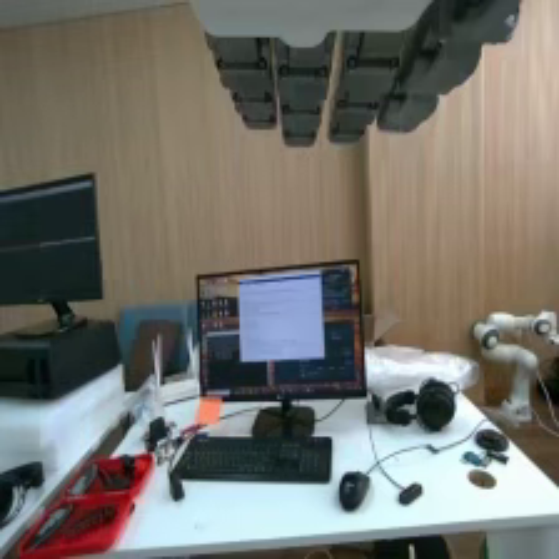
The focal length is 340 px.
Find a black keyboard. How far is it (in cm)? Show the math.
Location: (225, 457)
Edges: (180, 460), (330, 460)
Size in the image = 330 - 180 = 150 px
Physical size ≈ 42.9 cm
Depth = focal length × physical size / size in the image = 340 × 42.9 / 150 = 97.2 cm
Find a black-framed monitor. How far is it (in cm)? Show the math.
Location: (290, 335)
Edges: (201, 353), (363, 345)
Size in the image = √((363 - 201)² + (353 - 345)²) = 162 px
Physical size ≈ 52.5 cm
Depth = focal length × physical size / size in the image = 340 × 52.5 / 162 = 110.2 cm
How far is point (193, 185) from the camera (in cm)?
272.7
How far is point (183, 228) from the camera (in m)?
2.749
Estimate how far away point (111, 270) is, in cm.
277.3
